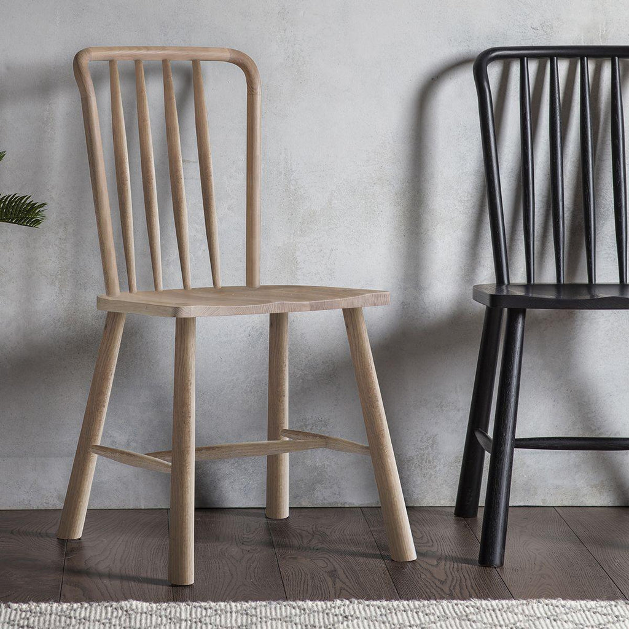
**Kindly provide the distance between the black chair leg at pixel (503, 445) and the front leg at pixel (378, 438).**
Approximately 0.20 metres.

**How far back from the lens is the front leg at pixel (378, 438)?**
1.88 metres from the camera.

**Any idea how far pixel (354, 86) is from the chair backrest at pixel (172, 160)?**
Straight line: 0.36 metres.

**Pixel (302, 113) is how far from the camera?**
Roughly 2.10 metres.

**Please tell me the depth of the black chair leg at pixel (503, 445) as seen from the camera.**
Roughly 1.88 metres.

**Could you work out the distance between pixel (258, 244) and pixel (384, 449)?**
Straight line: 0.44 metres.

**Estimate depth: the chair backrest at pixel (172, 160).**
It's roughly 2.01 metres from the lens.

**Range to pixel (258, 244)?**
2.05 metres from the camera.

